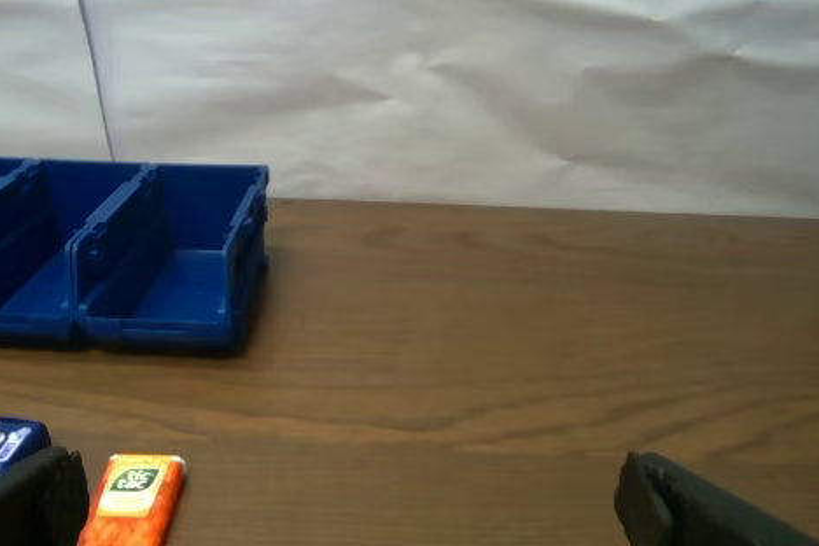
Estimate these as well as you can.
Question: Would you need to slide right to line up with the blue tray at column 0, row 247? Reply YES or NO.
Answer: NO

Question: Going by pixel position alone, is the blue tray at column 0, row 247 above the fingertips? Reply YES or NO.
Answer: YES.

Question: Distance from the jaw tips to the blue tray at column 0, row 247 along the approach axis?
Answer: I'd say 304 mm.

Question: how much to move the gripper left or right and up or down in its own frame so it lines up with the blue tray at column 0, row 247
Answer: It's 270 mm left and 106 mm down.

